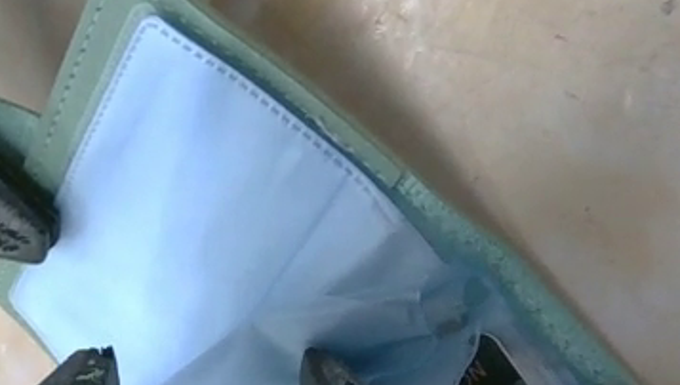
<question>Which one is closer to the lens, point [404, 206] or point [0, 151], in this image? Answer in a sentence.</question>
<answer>I'd say point [404, 206].</answer>
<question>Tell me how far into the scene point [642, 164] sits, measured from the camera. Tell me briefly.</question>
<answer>Maybe 120 mm.</answer>
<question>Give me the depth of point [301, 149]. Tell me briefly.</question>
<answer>Maybe 131 mm.</answer>
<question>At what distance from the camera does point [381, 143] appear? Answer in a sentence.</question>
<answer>Point [381, 143] sits about 133 mm away.</answer>
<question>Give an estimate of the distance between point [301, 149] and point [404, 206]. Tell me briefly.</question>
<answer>Estimated: 18 mm.</answer>
